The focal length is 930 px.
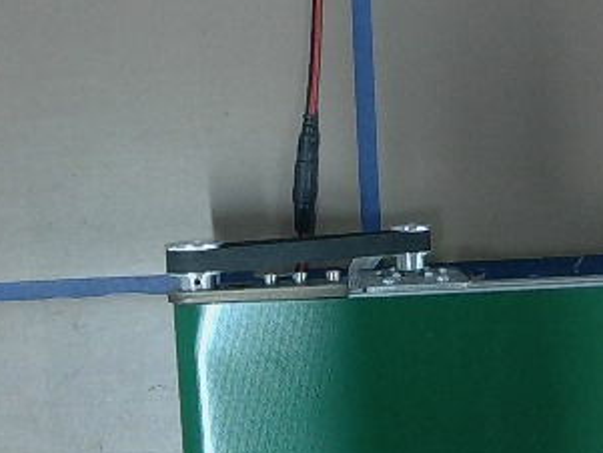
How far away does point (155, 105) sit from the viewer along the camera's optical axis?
1.582 feet

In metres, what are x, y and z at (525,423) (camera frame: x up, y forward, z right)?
(-0.088, 0.415, 0.100)

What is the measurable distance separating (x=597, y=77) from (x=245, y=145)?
184 millimetres

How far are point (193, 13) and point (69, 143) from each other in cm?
9.3

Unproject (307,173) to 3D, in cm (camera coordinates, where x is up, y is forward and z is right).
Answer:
(2.7, 47.5, 0.3)

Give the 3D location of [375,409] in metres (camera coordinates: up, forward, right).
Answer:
(-0.082, 0.417, 0.033)

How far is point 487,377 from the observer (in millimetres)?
414

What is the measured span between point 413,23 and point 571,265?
0.149 metres

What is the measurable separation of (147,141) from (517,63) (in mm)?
195

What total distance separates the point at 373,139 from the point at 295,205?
2.08 inches

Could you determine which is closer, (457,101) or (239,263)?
(239,263)

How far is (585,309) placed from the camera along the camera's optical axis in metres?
0.410

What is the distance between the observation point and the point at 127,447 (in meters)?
0.498

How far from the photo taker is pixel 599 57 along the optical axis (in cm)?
47.1

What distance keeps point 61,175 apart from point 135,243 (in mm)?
52

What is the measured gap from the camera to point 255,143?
0.482 m

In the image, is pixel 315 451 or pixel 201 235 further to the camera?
pixel 201 235

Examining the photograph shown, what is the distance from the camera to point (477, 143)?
0.477m

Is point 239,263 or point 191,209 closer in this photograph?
point 239,263

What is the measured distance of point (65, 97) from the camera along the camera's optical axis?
0.484 metres

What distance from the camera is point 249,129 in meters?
0.481
